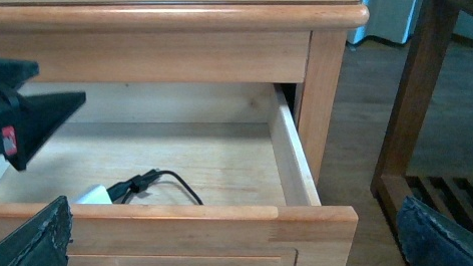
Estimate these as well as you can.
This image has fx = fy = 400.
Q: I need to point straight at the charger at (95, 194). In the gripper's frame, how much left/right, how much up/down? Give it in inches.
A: 3.8 inches left / 6.8 inches down
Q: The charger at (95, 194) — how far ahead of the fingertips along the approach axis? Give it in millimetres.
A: 201 millimetres
